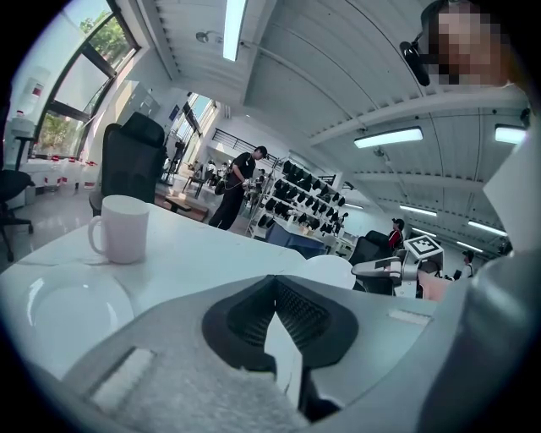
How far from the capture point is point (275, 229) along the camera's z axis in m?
2.04

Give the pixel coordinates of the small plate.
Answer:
(73, 309)

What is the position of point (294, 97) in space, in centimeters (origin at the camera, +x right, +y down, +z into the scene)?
(42.2, -217.6, 191.2)

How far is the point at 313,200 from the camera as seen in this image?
2.89 metres

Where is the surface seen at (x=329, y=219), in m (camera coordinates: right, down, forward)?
(1.534, 0.178, 3.273)

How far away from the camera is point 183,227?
35.2 centimetres

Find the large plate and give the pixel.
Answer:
[330, 271]

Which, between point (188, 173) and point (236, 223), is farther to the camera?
point (188, 173)

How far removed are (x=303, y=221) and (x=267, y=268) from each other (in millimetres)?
2614

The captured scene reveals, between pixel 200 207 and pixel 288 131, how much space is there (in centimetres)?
279.4

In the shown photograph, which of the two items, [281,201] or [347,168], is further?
[347,168]

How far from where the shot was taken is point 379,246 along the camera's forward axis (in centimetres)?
140.4

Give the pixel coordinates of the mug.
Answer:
(119,227)

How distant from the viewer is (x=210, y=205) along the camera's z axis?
302.3 cm

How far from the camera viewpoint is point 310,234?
1.98 metres

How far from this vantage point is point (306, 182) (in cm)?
279.6

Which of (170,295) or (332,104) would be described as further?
(332,104)

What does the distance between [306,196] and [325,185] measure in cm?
58.0

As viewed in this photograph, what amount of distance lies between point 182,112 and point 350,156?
552.2 centimetres

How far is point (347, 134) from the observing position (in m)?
2.22
